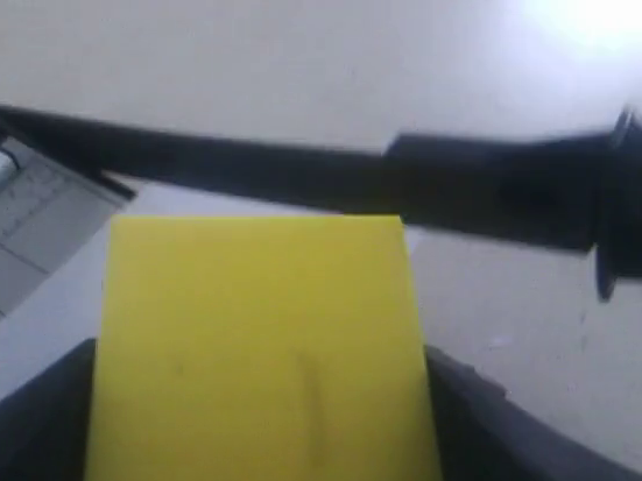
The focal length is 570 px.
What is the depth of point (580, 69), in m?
0.363
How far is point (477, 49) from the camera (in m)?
0.368
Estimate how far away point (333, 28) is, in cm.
36.9
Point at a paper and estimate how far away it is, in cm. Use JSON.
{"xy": [262, 418], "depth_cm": 9.8}
